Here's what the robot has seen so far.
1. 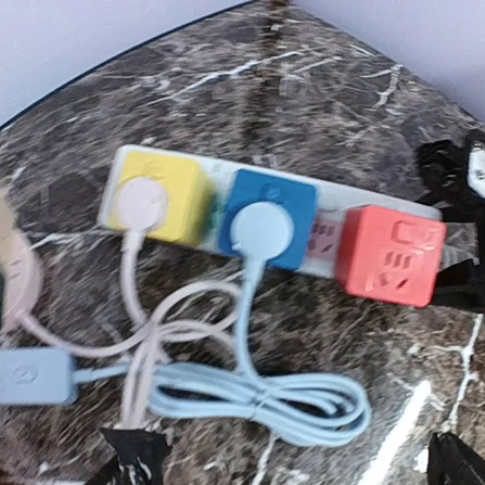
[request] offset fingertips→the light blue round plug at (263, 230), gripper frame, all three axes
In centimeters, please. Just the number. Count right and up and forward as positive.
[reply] [-2.3, 1.2, 15.3]
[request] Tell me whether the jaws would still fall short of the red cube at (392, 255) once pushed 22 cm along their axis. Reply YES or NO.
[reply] NO
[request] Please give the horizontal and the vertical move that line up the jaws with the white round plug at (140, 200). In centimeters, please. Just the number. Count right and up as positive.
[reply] [-10.5, 3.1]
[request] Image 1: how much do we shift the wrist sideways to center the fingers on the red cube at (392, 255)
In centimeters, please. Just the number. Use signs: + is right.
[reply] 5.9
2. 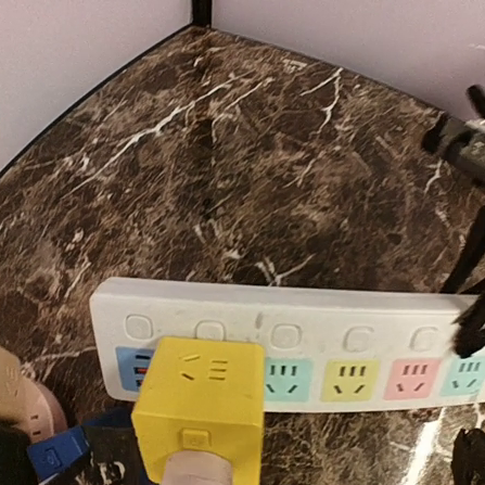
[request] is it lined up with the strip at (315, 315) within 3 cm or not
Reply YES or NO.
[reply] YES
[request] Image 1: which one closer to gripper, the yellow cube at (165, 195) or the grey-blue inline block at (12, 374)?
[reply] yellow cube
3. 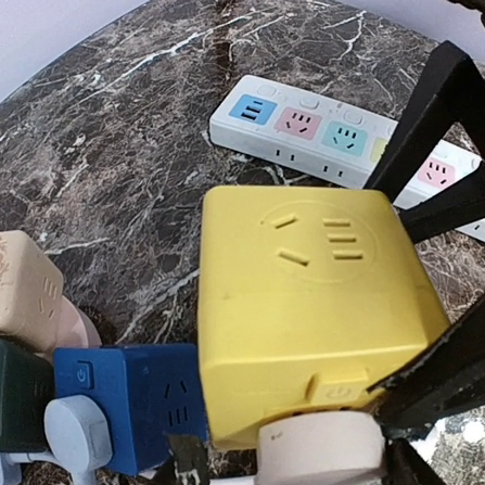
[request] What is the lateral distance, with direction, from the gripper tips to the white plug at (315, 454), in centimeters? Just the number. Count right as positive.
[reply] 0.2
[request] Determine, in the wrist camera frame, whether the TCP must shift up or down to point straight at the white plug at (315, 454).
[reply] up
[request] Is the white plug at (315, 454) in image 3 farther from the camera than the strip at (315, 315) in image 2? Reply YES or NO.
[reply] NO
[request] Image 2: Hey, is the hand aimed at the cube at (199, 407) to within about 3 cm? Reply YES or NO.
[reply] NO
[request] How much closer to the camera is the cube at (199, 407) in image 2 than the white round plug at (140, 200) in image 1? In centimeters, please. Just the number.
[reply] 8.9
